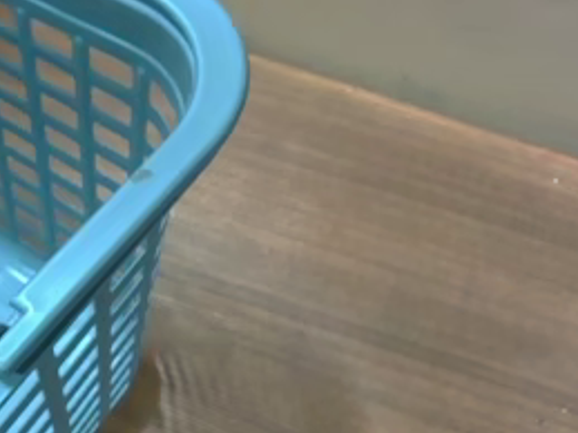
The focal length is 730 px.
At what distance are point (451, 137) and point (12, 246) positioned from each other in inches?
15.11

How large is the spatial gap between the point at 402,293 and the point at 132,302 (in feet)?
0.907

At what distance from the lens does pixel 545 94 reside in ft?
2.135

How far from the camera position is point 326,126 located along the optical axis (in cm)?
65.4

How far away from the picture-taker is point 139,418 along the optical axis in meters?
0.472

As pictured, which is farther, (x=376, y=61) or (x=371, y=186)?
(x=376, y=61)

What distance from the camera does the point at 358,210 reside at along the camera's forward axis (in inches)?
23.73

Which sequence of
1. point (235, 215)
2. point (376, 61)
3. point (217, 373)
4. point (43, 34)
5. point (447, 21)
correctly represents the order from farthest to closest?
point (376, 61) → point (447, 21) → point (235, 215) → point (217, 373) → point (43, 34)

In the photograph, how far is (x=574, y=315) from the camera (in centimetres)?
57.0

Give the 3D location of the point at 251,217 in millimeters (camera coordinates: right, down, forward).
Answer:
(-32, 2, 584)

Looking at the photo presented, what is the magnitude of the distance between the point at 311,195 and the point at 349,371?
6.16 inches

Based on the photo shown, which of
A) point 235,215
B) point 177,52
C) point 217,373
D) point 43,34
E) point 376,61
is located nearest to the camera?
point 177,52

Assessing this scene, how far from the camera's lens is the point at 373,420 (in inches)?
19.57

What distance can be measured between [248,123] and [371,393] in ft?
0.859

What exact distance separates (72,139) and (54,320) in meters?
0.197

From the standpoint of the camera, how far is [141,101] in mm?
329

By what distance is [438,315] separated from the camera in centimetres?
55.4

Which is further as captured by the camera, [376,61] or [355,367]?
[376,61]

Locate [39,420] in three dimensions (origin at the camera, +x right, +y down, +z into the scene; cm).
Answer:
(-10.7, 8.7, 29.2)

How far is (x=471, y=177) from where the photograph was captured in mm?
639

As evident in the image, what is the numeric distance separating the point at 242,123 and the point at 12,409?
1.379ft

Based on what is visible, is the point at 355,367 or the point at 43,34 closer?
the point at 43,34

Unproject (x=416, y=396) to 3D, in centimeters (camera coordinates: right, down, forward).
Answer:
(8.6, 12.5, 51.2)
